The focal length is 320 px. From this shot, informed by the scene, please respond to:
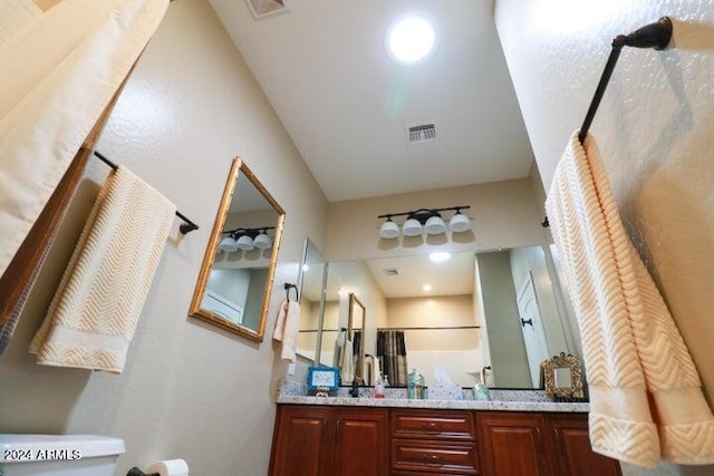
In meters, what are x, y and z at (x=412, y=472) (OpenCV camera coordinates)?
(0.29, 1.24, 1.71)

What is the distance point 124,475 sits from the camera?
108 cm

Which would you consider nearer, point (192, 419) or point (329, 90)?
point (192, 419)

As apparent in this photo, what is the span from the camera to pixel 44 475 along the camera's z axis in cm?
75

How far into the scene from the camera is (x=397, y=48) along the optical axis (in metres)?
1.91

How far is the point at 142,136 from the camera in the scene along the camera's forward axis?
1.23m

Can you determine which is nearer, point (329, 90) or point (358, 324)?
point (329, 90)

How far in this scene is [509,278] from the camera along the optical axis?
100 inches

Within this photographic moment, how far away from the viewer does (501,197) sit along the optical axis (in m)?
2.83

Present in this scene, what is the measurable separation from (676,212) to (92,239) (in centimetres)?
139

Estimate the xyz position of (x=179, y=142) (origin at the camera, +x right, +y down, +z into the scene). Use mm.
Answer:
(-783, -422, 1421)

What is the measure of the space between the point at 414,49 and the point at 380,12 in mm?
283

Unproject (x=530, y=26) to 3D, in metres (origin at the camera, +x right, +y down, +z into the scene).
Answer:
(0.67, -0.82, 1.24)

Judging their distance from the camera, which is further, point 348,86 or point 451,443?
point 348,86

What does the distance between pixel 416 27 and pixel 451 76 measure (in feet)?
1.27

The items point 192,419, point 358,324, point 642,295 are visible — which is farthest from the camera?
point 358,324

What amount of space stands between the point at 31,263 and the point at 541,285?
2.69 m

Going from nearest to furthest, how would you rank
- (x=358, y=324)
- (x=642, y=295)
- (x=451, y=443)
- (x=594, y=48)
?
1. (x=642, y=295)
2. (x=594, y=48)
3. (x=451, y=443)
4. (x=358, y=324)

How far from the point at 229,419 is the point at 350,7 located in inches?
87.2

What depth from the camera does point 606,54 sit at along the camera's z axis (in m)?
0.73

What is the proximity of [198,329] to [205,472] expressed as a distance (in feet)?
2.01

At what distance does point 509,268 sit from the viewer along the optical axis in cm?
259

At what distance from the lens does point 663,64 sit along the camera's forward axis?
0.57 metres
